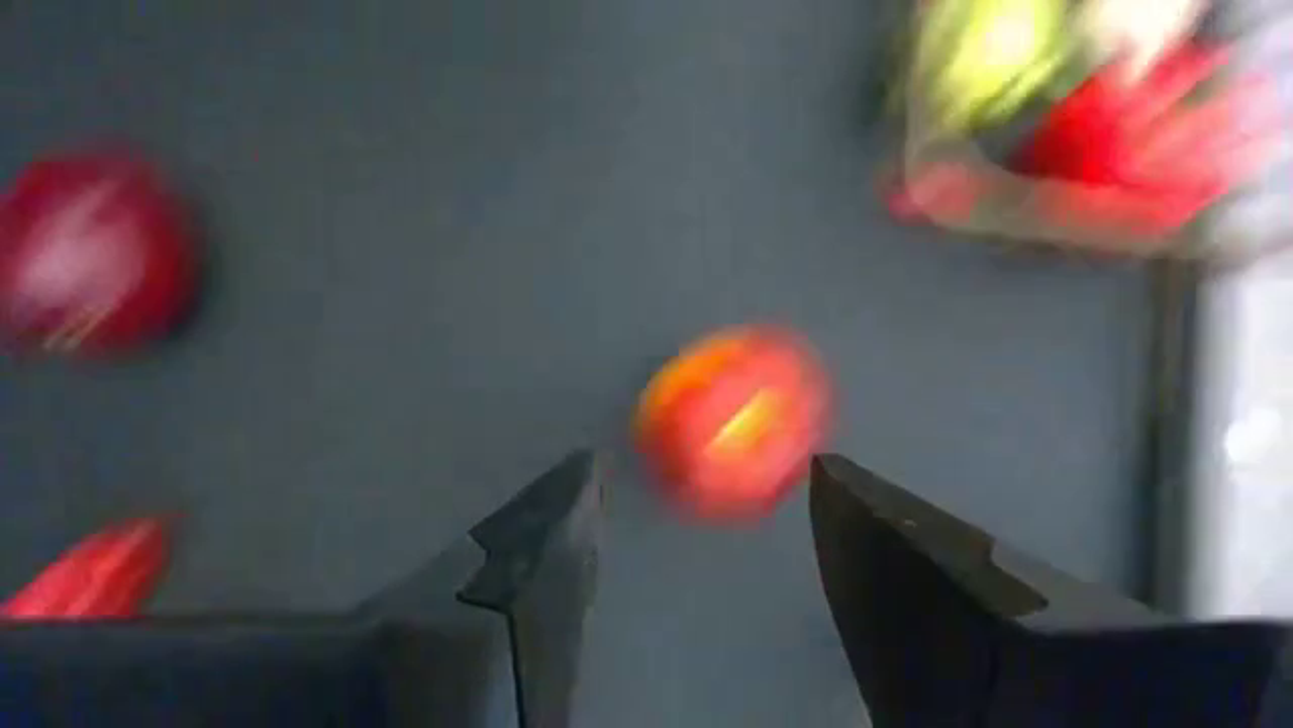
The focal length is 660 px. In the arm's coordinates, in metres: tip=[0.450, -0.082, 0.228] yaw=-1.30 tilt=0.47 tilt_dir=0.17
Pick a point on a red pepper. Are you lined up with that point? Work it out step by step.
Red pepper: at (95, 585)
Spot straight below the gripper: (656, 457)
Offset right in the picture ≈ -0.247 m
Offset up in the picture ≈ -0.058 m
Picture right, in the arm's axes = (cos(yaw), sin(yaw)) = (cos(-1.30), sin(-1.30)) = (0.267, -0.964)
Picture up, in the arm's axes = (-sin(yaw), cos(yaw)) = (0.964, 0.267)
Move = offset right * picture right + offset up * picture up = -0.247 * (0.267, -0.964) + (-0.058) * (0.964, 0.267) = (-0.122, 0.223) m
New position = tip + move = (0.450, -0.082) + (-0.122, 0.223) = (0.328, 0.141) m
Distance to move = sqrt((-0.122)^2 + 0.223^2) = 0.254 m
Lined up (within 0.02 m)? 0.254 >= 0.02, so no
